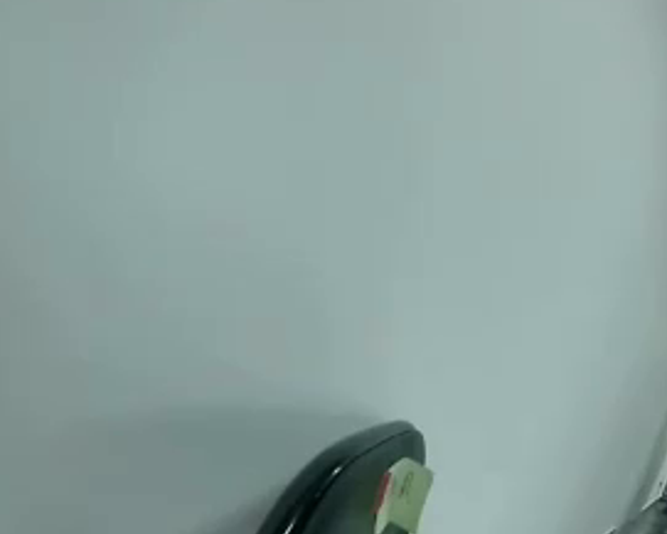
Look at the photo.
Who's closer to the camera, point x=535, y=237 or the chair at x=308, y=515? The chair at x=308, y=515, it seems.
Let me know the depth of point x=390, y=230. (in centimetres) Approximately 46.2 cm.
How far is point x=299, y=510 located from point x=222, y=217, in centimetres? It's about 26.4 cm.
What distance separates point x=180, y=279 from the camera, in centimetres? That's 35.5 cm.
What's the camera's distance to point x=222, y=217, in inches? It's 14.6 in away.
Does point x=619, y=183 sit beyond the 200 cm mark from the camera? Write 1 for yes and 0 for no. 0
